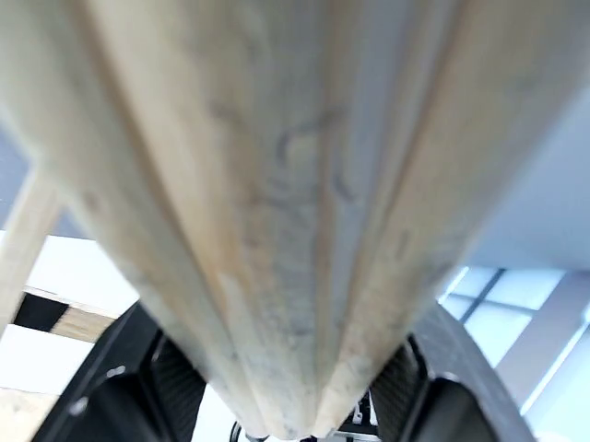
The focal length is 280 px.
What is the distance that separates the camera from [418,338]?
0.06 m

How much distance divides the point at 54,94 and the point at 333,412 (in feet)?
0.29

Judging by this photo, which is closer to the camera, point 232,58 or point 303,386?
point 232,58

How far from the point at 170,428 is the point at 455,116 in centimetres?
8.0

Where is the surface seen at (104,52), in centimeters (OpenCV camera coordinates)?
(-2.2, -2.2, 3.3)

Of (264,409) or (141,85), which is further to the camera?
(264,409)

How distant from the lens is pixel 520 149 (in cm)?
4.0

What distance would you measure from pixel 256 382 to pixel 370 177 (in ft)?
0.18

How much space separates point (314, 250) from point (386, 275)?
0.01 metres

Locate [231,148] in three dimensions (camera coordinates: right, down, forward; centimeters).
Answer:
(-0.8, -1.1, 3.6)

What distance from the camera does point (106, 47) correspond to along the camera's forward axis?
0.106 feet

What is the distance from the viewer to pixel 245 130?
3.5cm

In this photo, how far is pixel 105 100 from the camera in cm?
3.4

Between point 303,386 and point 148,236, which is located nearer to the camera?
point 148,236

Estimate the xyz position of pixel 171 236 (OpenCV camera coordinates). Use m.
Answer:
(-0.019, 0.000, 0.044)

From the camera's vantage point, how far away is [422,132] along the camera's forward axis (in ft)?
0.12

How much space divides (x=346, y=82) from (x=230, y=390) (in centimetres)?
7.3

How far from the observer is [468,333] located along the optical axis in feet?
0.20

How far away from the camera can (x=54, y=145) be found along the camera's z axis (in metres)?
0.04

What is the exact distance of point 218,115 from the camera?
0.113 ft
